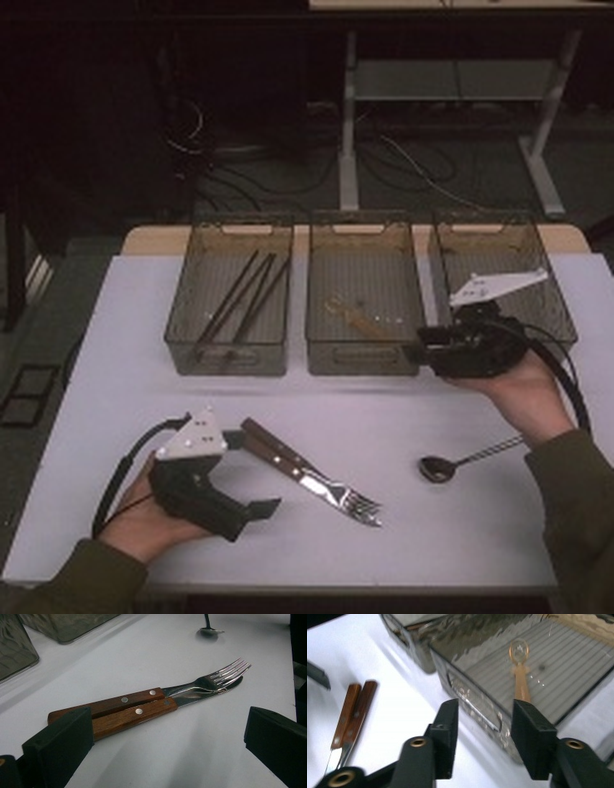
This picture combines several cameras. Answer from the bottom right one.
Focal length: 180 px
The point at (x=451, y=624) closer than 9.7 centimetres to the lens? No
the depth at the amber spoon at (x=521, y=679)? 24.3 centimetres
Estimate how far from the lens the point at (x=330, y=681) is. 29.8 centimetres
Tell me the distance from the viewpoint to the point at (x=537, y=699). 22.8 centimetres
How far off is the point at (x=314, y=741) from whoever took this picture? 23.7 centimetres
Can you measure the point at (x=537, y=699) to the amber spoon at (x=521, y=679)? 3.5 centimetres
